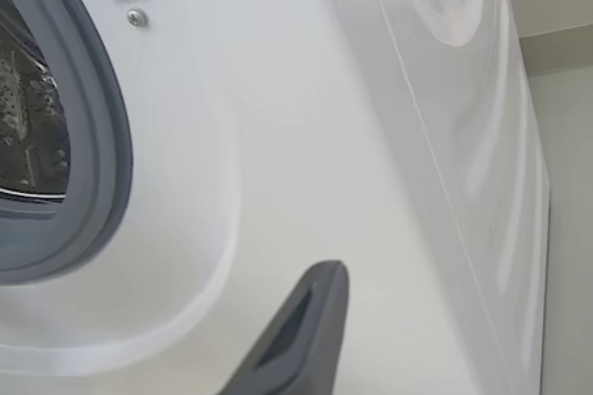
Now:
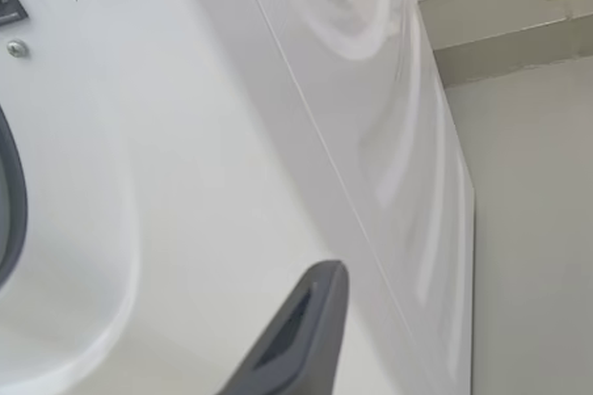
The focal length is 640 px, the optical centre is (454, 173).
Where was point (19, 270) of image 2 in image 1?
[119, 235]
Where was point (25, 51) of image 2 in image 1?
[144, 20]
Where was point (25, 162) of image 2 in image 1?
[134, 129]
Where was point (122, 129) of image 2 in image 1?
[233, 101]
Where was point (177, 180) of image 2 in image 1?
[282, 155]
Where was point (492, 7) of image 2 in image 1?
out of view
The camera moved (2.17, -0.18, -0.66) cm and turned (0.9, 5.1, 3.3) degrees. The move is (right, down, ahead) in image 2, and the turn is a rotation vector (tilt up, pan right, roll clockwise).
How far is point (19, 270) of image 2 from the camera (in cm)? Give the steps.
Match in image 1: (119, 235)
Lens distortion: too large to triangulate
Depth by eye: about 35.9 cm
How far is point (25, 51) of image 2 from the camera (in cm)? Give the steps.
Match in image 1: (144, 20)
Lens distortion: too large to triangulate
Depth by eye: about 27.3 cm
